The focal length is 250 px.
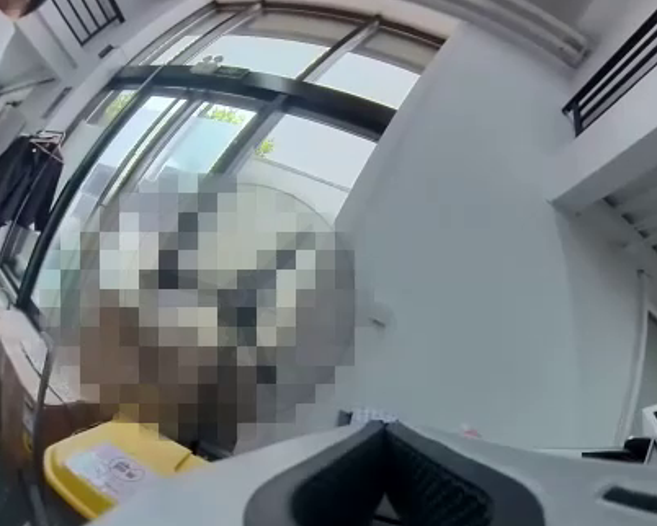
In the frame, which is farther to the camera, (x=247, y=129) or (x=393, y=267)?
(x=247, y=129)

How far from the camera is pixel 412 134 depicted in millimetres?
1382

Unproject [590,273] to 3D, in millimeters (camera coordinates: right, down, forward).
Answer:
(1681, -7, 1056)

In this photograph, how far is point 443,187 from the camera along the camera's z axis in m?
1.256

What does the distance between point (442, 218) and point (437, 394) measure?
0.888 meters

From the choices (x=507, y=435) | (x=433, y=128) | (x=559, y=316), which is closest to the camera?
(x=507, y=435)

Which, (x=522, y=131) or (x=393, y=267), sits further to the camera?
(x=522, y=131)

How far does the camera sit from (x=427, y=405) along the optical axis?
2.993 feet

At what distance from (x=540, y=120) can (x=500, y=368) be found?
2.039m

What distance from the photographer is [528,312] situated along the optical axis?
1.008 m

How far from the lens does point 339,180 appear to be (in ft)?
5.614

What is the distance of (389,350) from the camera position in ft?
3.311

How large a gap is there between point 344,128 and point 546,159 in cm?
154.7

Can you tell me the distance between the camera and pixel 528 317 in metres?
1.000

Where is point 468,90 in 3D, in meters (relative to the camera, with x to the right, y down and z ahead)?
(0.978, -1.378, 1.547)

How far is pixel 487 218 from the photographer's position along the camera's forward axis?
118.8 centimetres

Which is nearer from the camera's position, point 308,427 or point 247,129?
point 308,427

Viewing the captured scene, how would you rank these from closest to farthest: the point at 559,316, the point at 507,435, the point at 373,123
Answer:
the point at 507,435 → the point at 559,316 → the point at 373,123

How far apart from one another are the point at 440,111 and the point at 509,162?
1.862ft

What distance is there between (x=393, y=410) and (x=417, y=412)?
0.115m

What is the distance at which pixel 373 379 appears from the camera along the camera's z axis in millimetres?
974

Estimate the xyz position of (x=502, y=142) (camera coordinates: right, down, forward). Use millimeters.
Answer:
(1124, -877, 1369)

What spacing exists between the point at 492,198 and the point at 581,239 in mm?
750
